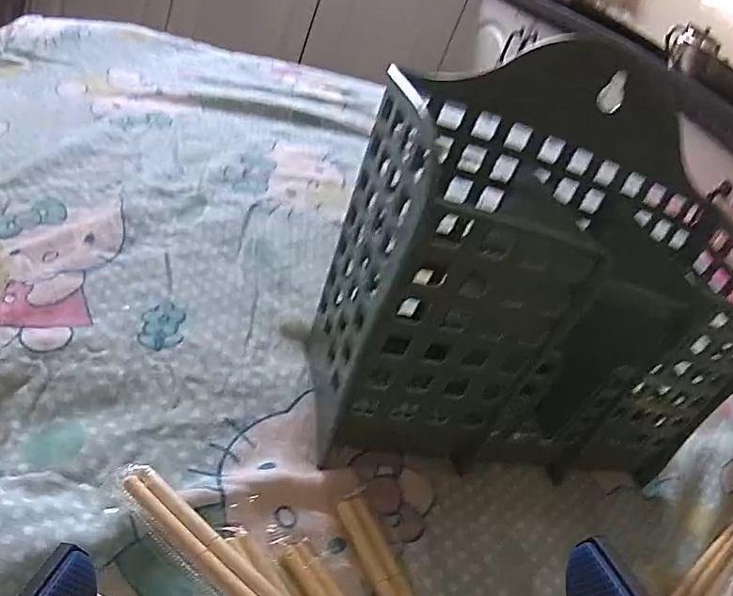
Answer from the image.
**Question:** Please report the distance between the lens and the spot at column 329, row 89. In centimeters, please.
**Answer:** 54.3 cm

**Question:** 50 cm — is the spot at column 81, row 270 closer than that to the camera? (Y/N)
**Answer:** Y

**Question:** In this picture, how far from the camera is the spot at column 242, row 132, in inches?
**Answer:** 15.8 in

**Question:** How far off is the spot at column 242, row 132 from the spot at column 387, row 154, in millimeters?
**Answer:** 244 mm

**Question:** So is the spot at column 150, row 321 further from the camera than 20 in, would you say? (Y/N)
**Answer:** N

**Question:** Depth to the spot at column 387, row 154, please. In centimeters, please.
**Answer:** 18.7 cm

